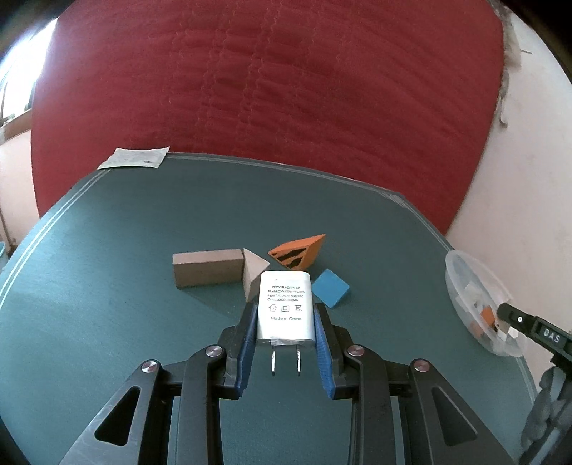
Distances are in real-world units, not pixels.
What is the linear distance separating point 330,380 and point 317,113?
0.567 m

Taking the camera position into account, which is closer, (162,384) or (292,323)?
(162,384)

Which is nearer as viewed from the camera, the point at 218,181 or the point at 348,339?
the point at 348,339

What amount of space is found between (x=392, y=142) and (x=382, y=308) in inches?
21.94

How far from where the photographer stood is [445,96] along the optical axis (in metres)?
0.452

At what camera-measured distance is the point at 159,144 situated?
426mm

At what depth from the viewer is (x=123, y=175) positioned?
0.979 feet

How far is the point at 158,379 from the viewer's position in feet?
0.193

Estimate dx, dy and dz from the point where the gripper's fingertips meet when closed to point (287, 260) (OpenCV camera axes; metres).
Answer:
(0.001, -0.025, 0.087)

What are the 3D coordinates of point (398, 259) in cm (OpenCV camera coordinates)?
(16.5, 1.3, 29.6)

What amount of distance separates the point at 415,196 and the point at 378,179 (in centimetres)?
20.0

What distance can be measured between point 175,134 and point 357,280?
1.640 ft

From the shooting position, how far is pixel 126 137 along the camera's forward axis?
38.3 centimetres

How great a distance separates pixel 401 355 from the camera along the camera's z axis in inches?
6.60

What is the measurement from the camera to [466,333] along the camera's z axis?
20.4 cm

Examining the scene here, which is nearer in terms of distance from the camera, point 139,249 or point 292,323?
point 292,323

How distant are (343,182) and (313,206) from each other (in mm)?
190

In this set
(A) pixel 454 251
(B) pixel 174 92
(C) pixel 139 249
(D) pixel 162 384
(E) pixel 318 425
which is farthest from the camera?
(B) pixel 174 92

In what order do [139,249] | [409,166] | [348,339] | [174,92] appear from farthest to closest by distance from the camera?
1. [409,166]
2. [174,92]
3. [139,249]
4. [348,339]

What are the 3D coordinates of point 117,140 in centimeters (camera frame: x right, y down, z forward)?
(-42.3, -27.8, 37.8)

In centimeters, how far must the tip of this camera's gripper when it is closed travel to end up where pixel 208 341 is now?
6.5

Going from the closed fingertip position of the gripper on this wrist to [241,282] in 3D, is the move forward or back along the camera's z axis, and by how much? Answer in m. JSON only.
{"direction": "forward", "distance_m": 0.065}

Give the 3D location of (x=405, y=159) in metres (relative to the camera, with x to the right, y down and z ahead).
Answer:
(0.383, -0.293, 0.589)

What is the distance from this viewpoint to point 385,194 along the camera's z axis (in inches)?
21.08

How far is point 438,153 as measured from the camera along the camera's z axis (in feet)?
1.943

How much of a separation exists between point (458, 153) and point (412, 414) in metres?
0.945

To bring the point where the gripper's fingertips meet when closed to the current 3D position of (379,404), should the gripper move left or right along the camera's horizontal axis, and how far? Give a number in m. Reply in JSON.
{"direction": "right", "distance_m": 0.028}
